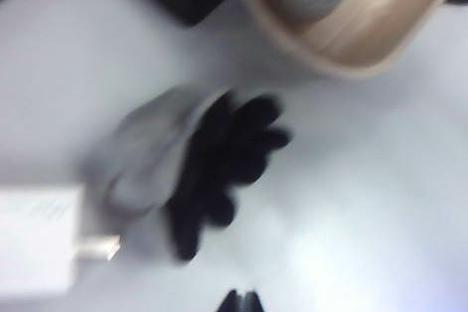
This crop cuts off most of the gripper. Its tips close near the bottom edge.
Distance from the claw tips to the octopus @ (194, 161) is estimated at 10 centimeters.
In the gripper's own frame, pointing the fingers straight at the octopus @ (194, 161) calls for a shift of 3 centimeters to the left and 3 centimeters down.
